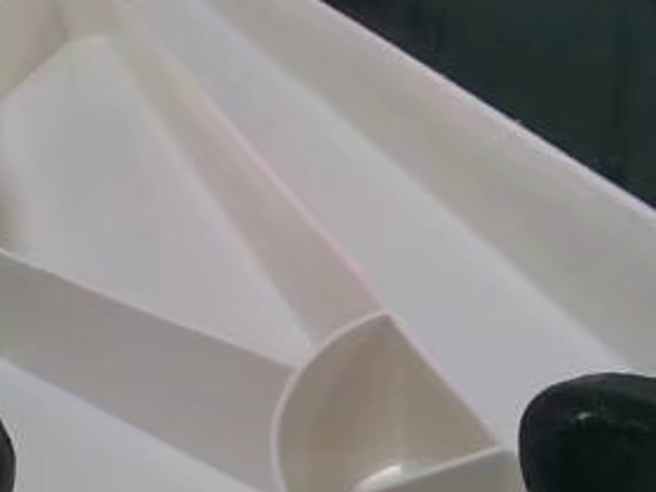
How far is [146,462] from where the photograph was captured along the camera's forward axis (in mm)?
164

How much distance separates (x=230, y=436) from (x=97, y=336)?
3.4 cm

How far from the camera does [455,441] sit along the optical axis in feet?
0.439

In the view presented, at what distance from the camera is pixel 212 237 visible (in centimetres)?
22.0

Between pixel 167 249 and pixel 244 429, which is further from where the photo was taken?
pixel 167 249

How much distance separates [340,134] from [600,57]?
4.07 inches

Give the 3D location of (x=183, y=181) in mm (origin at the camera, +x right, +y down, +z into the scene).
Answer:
(-38, -16, 245)

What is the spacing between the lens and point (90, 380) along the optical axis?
0.577ft

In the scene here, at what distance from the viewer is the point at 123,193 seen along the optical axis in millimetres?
246

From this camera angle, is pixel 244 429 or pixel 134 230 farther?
pixel 134 230

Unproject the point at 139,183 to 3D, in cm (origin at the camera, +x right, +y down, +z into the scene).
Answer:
(-5.0, -1.6, 24.9)

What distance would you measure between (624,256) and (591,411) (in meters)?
0.075

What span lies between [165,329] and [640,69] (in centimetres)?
19.6

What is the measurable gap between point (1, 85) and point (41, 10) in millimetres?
47

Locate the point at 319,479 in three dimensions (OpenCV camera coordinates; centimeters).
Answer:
(-0.1, 3.5, 14.1)

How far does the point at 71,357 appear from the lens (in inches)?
6.96

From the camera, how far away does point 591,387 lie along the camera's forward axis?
0.095 meters

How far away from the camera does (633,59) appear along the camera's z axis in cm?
30.4

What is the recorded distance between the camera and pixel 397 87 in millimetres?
230

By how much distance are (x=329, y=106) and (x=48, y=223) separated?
0.082m
